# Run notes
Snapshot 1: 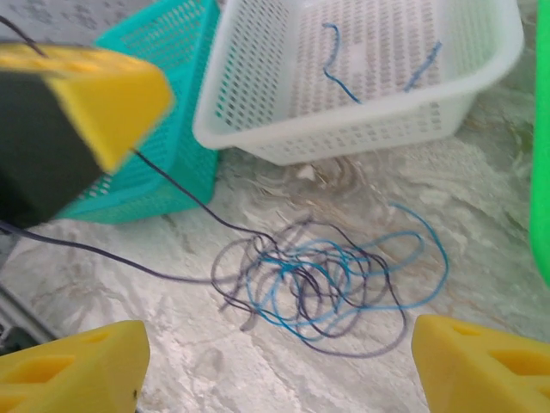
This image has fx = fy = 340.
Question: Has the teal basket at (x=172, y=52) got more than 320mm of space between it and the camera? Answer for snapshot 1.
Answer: yes

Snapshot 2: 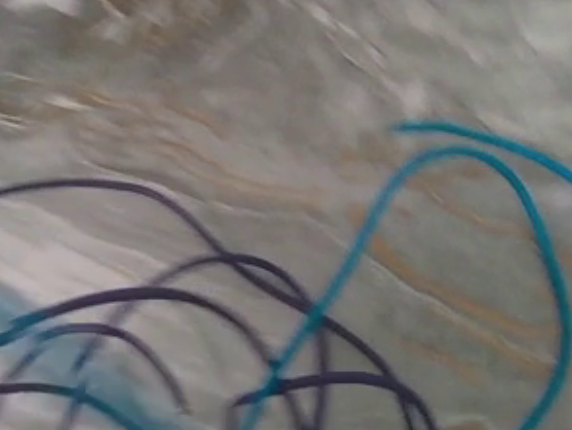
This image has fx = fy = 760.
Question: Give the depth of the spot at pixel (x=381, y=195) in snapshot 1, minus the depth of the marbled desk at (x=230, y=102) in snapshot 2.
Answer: 142mm

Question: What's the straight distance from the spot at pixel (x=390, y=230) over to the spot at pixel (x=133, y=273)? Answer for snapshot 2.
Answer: 57mm

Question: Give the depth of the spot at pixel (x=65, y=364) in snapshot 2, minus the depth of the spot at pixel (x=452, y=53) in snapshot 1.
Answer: -165mm

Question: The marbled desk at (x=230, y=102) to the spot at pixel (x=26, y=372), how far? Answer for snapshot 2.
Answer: 77mm

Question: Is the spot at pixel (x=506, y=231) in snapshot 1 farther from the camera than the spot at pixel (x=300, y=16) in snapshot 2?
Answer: yes

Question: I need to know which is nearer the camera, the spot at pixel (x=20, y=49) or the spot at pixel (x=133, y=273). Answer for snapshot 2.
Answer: the spot at pixel (x=133, y=273)

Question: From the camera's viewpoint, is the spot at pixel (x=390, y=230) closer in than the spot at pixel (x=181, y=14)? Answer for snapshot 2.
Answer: yes

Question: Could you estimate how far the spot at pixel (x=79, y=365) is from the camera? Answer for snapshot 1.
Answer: 67mm

